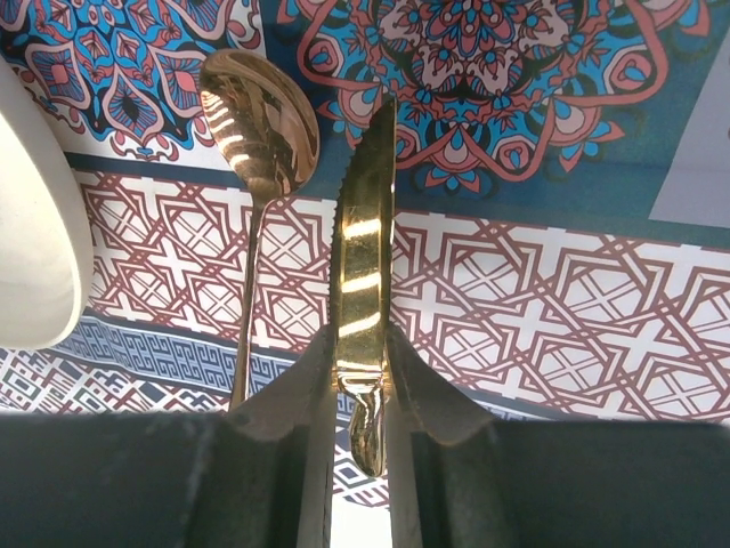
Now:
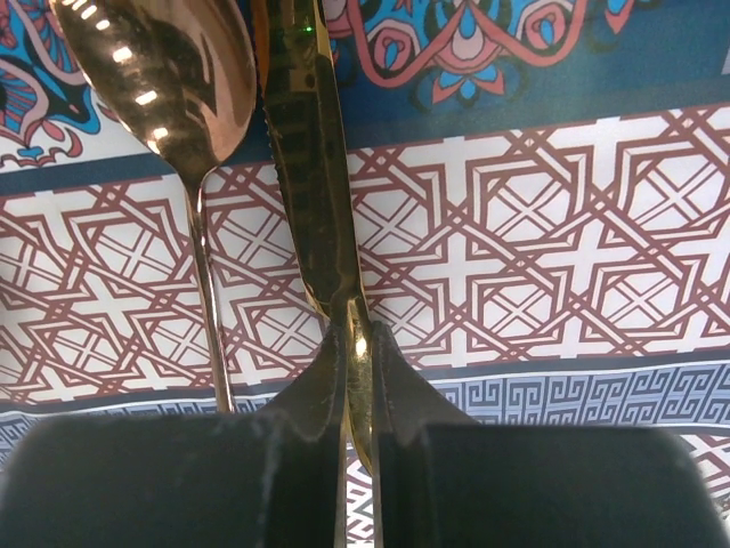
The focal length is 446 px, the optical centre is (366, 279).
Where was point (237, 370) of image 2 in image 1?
[254, 333]
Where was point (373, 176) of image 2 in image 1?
hidden
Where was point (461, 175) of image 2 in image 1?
[438, 241]
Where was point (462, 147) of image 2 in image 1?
[442, 222]
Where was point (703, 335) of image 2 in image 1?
[619, 410]
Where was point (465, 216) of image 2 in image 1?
[437, 271]
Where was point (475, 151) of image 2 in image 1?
[451, 227]
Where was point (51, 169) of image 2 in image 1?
[155, 165]
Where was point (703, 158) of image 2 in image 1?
[626, 276]
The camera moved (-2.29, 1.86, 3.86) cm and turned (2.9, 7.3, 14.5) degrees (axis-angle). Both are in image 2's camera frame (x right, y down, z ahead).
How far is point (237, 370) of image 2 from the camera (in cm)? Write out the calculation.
Match in image 1: (254, 333)
Lens distortion: small
With the camera's turn undone = (254, 333) rotated by (-2.9, -7.3, -14.5) degrees = (212, 394)
Disparity in x = 212 − 237 = -25 px
Pixels from centre = 212 − 366 = -154 px
Depth = (focal length × move right − pixels from centre × move ahead) ÷ disparity = (446 × (-2.29) − (-154) × 3.86) ÷ (-25) = (-1021.34 − (-594.44)) ÷ (-25) = -426.9 ÷ (-25) = 17.1 cm
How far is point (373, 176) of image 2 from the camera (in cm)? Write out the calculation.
Match in image 1: hidden, so can't triangulate
Depth ≈ 11.9 cm
